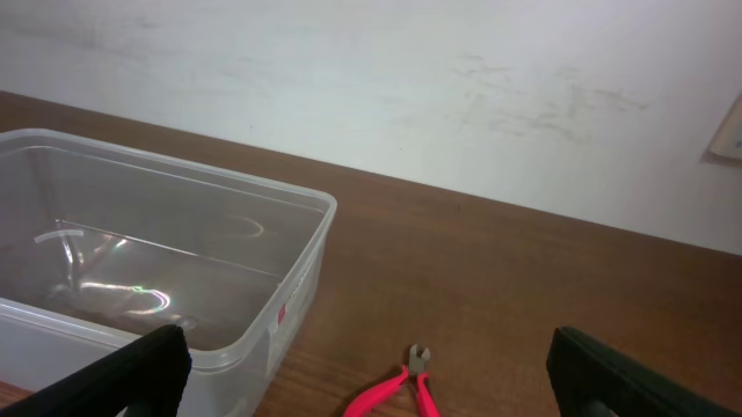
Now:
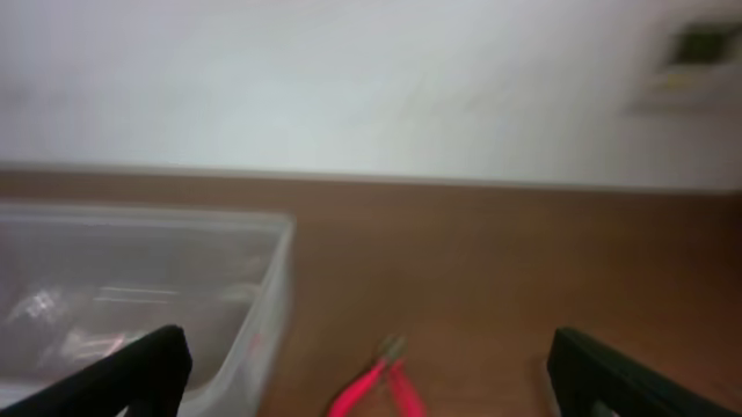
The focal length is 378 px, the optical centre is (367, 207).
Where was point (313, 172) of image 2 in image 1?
[354, 166]
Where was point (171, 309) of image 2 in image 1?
[192, 270]
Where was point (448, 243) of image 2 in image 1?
[487, 261]
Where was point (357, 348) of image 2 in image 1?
[382, 348]
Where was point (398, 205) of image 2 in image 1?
[437, 214]
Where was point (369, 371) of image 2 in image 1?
[392, 376]
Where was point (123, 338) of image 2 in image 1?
[138, 290]
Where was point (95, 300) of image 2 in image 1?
[117, 247]
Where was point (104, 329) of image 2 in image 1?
[122, 277]
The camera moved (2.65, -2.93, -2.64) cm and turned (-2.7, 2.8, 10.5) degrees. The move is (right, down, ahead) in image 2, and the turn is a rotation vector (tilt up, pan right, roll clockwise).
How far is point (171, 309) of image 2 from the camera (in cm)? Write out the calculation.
Match in image 1: (192, 270)
Lens distortion: small
Without the rotation = (192, 270) rotated by (2.7, -2.8, -10.5) degrees = (184, 286)
Parallax in y = 286 - 309 = -23 px
Pixels from centre = 286 - 207 = 79 px
Depth = (focal length * move down - pixels from centre * move ahead) / parallax = (378 * (-2.93) - 79 * (-2.64)) / (-23) = (-1107.54 - (-208.56)) / (-23) = -898.98 / (-23) = 39.1 cm
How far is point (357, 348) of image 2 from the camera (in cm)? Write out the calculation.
Match in image 1: (382, 348)
Lens distortion: small
Without the rotation = (382, 348) rotated by (2.7, -2.8, -10.5) degrees = (387, 325)
Parallax in x = 387 - 357 = 30 px
Pixels from centre = 387 - 367 = 20 px
Depth = (focal length * move right - pixels from centre * move ahead) / parallax = (378 * 2.65 - 20 * (-2.64)) / 30 = (1001.7 - (-52.8)) / 30 = 1054.5 / 30 = 35.1 cm
